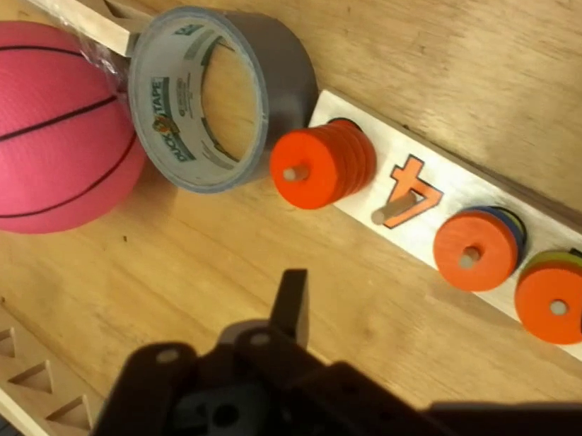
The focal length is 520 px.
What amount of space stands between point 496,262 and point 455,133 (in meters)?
0.068

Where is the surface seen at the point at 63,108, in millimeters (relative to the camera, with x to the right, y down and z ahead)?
(-113, -55, 276)

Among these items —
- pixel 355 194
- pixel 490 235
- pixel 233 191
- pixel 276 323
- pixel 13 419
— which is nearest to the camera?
pixel 276 323

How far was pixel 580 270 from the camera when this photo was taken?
8.09 inches

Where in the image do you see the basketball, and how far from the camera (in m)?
(18, 130), 0.269 m

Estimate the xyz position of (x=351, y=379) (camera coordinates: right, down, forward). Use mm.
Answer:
(11, 29, 93)

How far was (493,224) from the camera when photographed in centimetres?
21.5

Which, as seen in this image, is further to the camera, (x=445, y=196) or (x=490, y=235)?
(x=445, y=196)

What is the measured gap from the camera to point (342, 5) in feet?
0.854

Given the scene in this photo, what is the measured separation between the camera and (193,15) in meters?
0.251

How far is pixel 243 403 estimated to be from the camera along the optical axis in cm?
11.6

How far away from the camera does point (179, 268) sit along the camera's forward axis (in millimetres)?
377

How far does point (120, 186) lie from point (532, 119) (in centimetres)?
22.8

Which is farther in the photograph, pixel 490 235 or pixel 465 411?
pixel 490 235

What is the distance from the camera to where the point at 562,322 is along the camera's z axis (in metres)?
0.209

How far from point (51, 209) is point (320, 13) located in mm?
177

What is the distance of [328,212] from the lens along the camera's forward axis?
297 mm

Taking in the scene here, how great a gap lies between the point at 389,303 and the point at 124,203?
210 mm
